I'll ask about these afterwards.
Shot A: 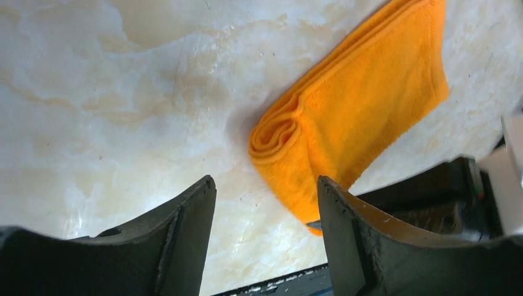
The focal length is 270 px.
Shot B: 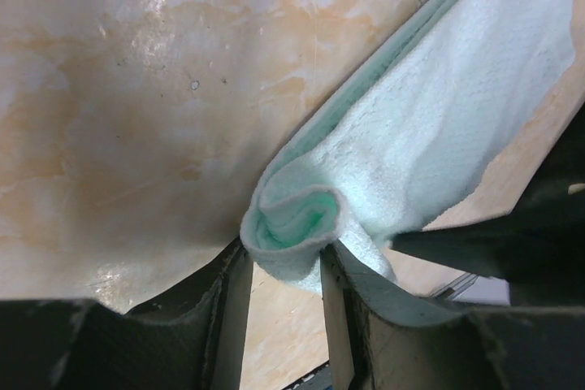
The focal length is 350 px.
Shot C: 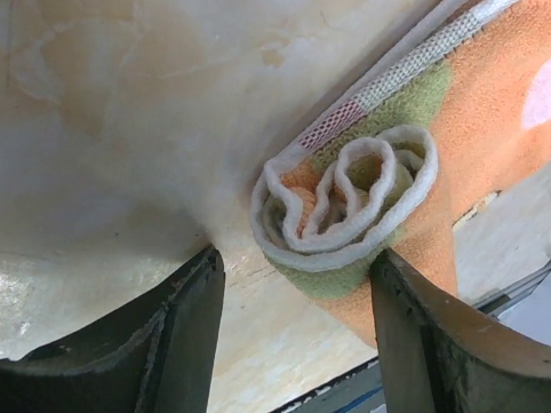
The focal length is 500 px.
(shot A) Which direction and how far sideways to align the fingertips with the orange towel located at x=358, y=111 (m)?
right 0.081

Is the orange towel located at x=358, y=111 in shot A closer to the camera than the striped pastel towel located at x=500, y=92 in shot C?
No.

